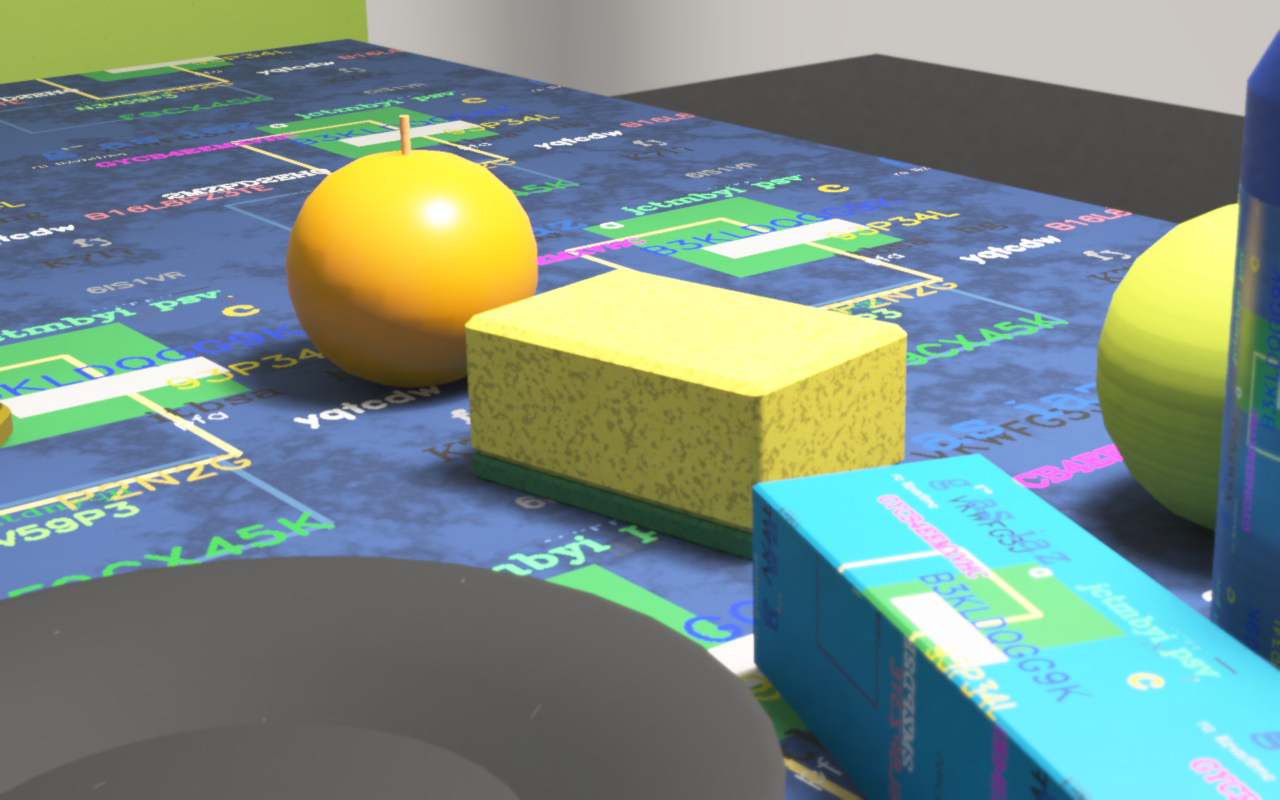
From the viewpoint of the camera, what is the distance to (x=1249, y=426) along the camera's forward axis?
1.127ft

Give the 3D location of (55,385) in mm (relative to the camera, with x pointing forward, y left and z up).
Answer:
(578, 159, 4)

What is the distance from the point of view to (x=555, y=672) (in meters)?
0.373

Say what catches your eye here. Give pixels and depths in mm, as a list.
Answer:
- sponge (678, 400): 452 mm

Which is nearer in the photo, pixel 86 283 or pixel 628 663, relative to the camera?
pixel 628 663

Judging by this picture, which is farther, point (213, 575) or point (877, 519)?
point (213, 575)

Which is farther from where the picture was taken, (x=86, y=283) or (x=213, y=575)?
(x=86, y=283)

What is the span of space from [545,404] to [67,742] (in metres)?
0.148

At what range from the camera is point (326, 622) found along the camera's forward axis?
394 mm

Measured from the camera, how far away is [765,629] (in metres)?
0.394

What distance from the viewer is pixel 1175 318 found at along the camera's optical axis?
43.0cm

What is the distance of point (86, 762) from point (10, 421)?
0.627ft

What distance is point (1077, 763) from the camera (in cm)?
28.8

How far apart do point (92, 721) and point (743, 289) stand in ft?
1.056

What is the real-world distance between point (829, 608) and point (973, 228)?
38.0 cm

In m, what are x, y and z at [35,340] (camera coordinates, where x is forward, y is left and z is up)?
(0.619, 0.176, 0.017)

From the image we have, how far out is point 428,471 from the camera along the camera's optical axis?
508 millimetres

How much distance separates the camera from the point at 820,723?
371 mm
